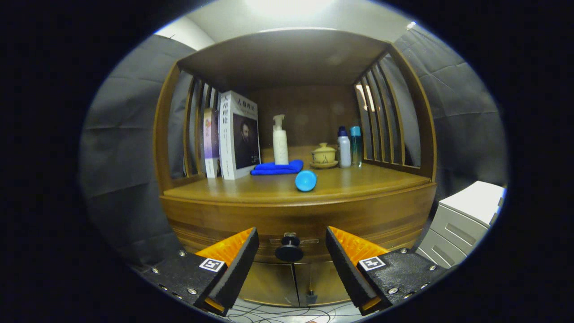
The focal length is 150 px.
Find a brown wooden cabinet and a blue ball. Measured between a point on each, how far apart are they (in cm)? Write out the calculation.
Brown wooden cabinet: at (296, 211), depth ≈ 19.1 cm
Blue ball: at (306, 180), depth ≈ 21.6 cm
Offset across the image ≈ 4.8 cm
Depth offset = 21.6 - 19.1 = 2.5 cm
Straight-line distance = sqrt(offset across the image^2 + depth offset^2) = sqrt(4.8^2 + 2.5^2) = 5.4 cm
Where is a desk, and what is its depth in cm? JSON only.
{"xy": [358, 181], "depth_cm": 25.0}
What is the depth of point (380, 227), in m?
0.188
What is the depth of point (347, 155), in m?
0.409
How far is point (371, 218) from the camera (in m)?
0.187
